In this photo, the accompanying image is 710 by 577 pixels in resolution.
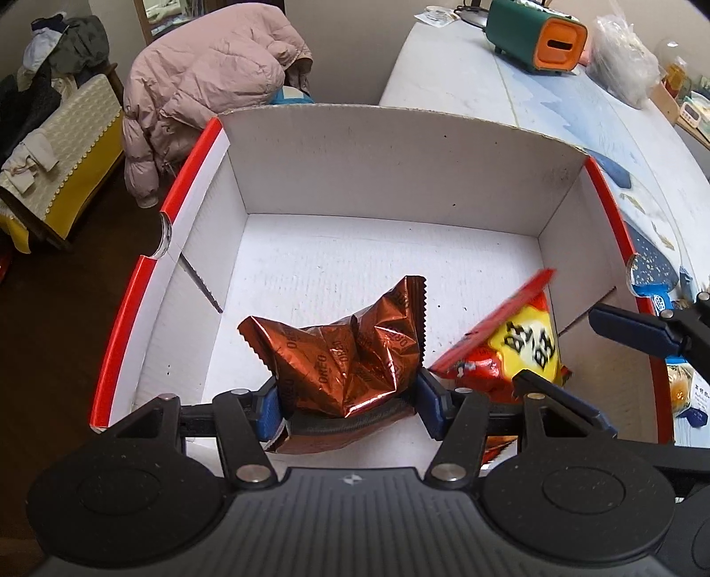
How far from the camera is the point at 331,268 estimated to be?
26.0 centimetres

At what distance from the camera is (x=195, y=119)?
2.116 feet

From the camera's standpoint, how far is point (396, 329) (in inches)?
5.31

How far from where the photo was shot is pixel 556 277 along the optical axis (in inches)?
9.48

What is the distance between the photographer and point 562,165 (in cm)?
20.1

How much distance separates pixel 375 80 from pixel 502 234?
1.073 m

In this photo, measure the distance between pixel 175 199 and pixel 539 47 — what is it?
657mm

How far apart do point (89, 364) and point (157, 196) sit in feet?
2.077

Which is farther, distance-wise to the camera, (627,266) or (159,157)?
(159,157)

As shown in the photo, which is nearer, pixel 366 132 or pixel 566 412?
pixel 566 412

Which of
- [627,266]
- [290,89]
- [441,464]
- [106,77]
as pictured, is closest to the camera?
[441,464]

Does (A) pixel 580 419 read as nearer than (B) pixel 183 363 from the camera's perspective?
Yes

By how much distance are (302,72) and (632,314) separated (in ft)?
3.440

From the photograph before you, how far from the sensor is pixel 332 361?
0.403 ft

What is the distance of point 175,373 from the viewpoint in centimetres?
17.0

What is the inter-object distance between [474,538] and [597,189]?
0.235 meters

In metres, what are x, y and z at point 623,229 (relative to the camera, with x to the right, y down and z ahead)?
(0.171, -0.042, 0.153)

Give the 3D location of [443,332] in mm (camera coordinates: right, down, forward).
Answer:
(67, 27, 235)

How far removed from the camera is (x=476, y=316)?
0.790ft

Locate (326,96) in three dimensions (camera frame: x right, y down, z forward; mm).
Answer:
(-100, -796, 1161)

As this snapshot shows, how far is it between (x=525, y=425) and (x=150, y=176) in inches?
38.68

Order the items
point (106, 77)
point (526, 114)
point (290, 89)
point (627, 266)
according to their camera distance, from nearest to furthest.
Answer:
point (627, 266)
point (526, 114)
point (290, 89)
point (106, 77)

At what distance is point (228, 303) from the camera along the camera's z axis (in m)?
0.245
